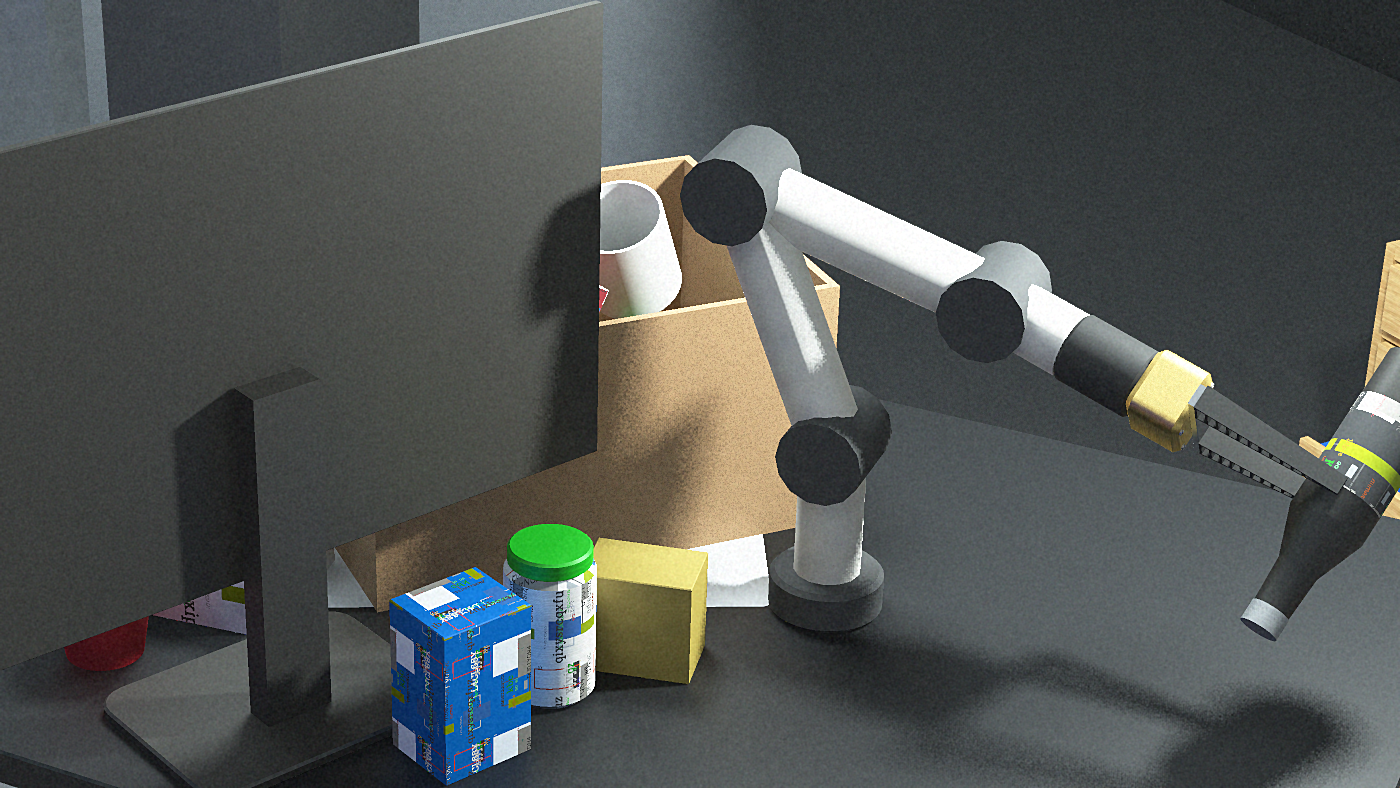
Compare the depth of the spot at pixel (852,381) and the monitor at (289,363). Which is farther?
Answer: The spot at pixel (852,381).
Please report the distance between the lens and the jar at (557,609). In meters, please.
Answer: About 2.07 metres.
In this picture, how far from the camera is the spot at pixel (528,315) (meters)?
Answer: About 2.13 metres.
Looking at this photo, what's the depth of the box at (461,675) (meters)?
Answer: About 1.99 metres.
